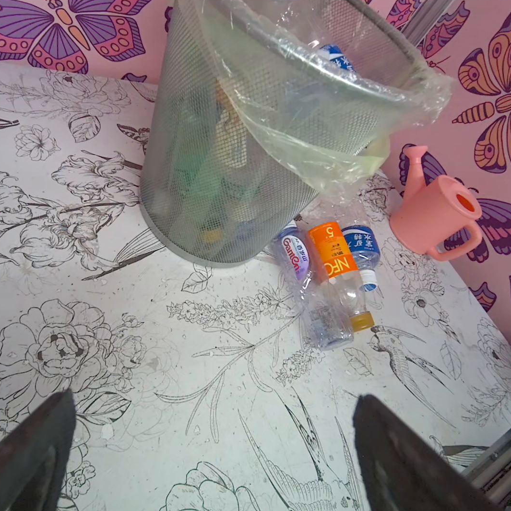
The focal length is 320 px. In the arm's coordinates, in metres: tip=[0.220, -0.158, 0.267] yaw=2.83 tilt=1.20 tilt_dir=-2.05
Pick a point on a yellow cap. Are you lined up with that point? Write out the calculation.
Yellow cap: at (361, 322)
Going straight down, the gripper lands at: (105, 481)
Gap right in the picture ≈ 0.301 m
Gap up in the picture ≈ 0.168 m
Picture right, in the arm's axes = (cos(yaw), sin(yaw)) = (cos(2.83), sin(2.83)) = (-0.952, 0.307)
Picture up, in the arm's axes = (-sin(yaw), cos(yaw)) = (-0.307, -0.952)
Move = gap right × picture right + gap up × picture up = 0.301 × (-0.952, 0.307) + 0.168 × (-0.307, -0.952) = (-0.338, -0.068) m
New position = tip + move = (0.220, -0.158) + (-0.338, -0.068) = (-0.118, -0.226) m
Length of the move = √((-0.338)² + (-0.068)²) = 0.345 m
Lined up (within 0.02 m)? 0.345 ≥ 0.02, so no
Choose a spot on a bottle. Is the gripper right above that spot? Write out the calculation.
Bottle: at (332, 248)
Going straight down, the gripper lands at: (105, 481)
Gap right in the picture ≈ 0.265 m
Gap up in the picture ≈ 0.264 m
Picture right, in the arm's axes = (cos(yaw), sin(yaw)) = (cos(2.83), sin(2.83)) = (-0.952, 0.307)
Picture up, in the arm's axes = (-sin(yaw), cos(yaw)) = (-0.307, -0.952)
Move = gap right × picture right + gap up × picture up = 0.265 × (-0.952, 0.307) + 0.264 × (-0.307, -0.952) = (-0.333, -0.170) m
New position = tip + move = (0.220, -0.158) + (-0.333, -0.170) = (-0.113, -0.328) m
Length of the move = √((-0.333)² + (-0.170)²) = 0.374 m
Lined up (within 0.02 m)? 0.374 ≥ 0.02, so no
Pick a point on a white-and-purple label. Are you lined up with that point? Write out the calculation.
White-and-purple label: at (296, 252)
Going straight down, the gripper lands at: (105, 481)
Gap right in the picture ≈ 0.206 m
Gap up in the picture ≈ 0.248 m
Picture right, in the arm's axes = (cos(yaw), sin(yaw)) = (cos(2.83), sin(2.83)) = (-0.952, 0.307)
Picture up, in the arm's axes = (-sin(yaw), cos(yaw)) = (-0.307, -0.952)
Move = gap right × picture right + gap up × picture up = 0.206 × (-0.952, 0.307) + 0.248 × (-0.307, -0.952) = (-0.272, -0.173) m
New position = tip + move = (0.220, -0.158) + (-0.272, -0.173) = (-0.052, -0.331) m
Length of the move = √((-0.272)² + (-0.173)²) = 0.322 m
Lined up (within 0.02 m)? 0.322 ≥ 0.02, so no
